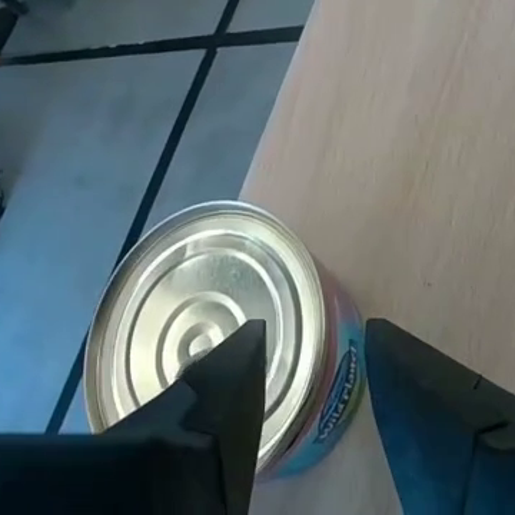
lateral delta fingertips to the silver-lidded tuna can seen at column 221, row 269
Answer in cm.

left by 2.7 centimetres

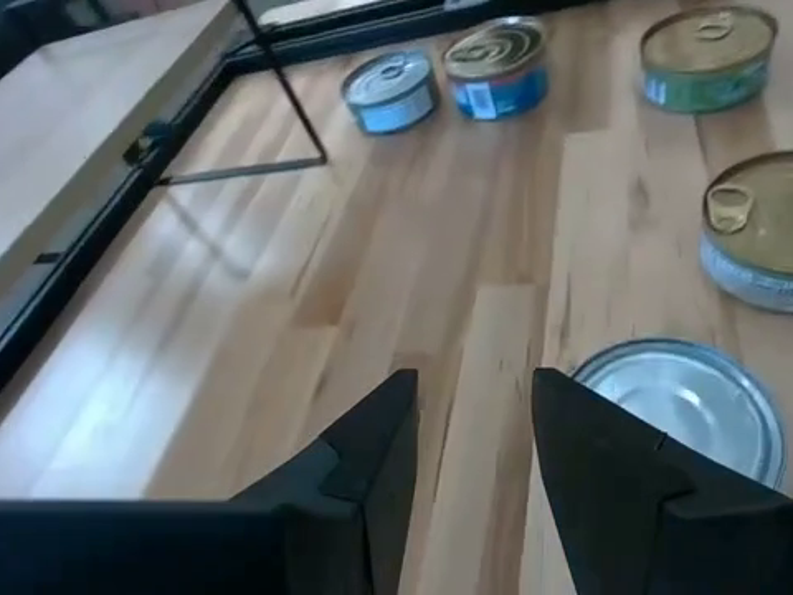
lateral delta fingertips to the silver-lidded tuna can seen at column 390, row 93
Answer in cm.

left by 4.7 centimetres

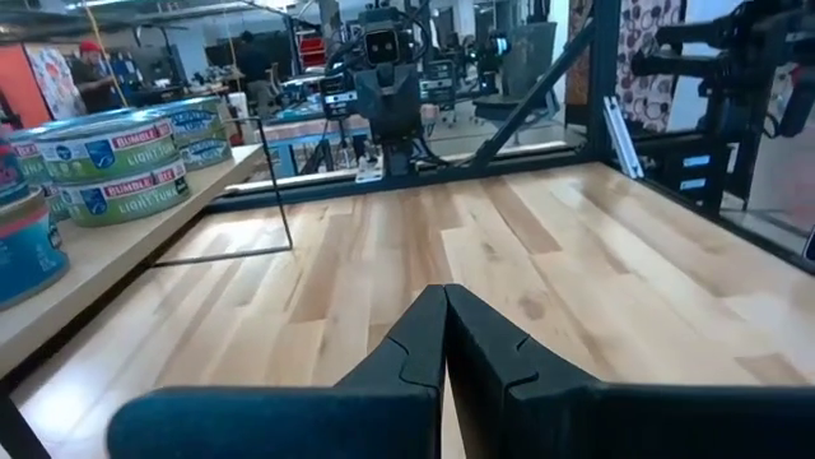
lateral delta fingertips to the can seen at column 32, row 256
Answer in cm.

left by 19.4 centimetres

